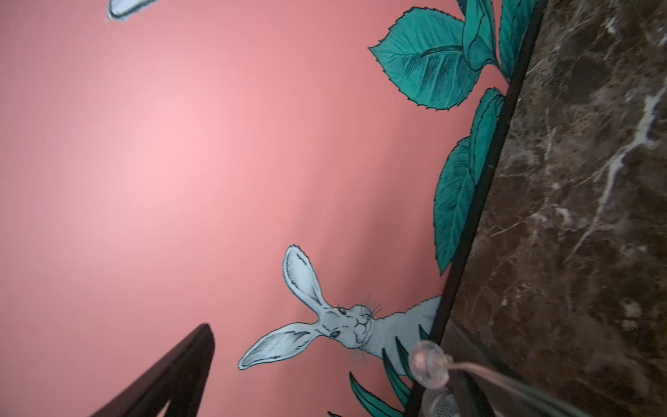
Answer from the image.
From the camera, how far is point x=588, y=264? Tell me briefly. Answer: It's about 0.260m away.
Camera-to-point x=217, y=394 range? Tell me briefly. Answer: Roughly 0.303m from the viewpoint.
What's the camera's distance to point x=153, y=149? Tell me briefly. Answer: 0.265m.
Out of point x=98, y=171 and point x=523, y=314, which is closer in? Tell me briefly. Answer: Point x=98, y=171, it seems.
What distance is point x=427, y=236 from the camera at? Tell me briefly. Answer: Close to 0.408m.
Can you tell how far point x=343, y=370 is from the camera? Tell me briefly. Answer: Estimated at 0.366m.
How far off is point x=98, y=171 from point x=153, y=149? Tell me briefly. Answer: Close to 0.056m.
What's the distance between point x=343, y=370 and point x=217, y=394? Tell me briefly. Answer: About 0.179m apart.
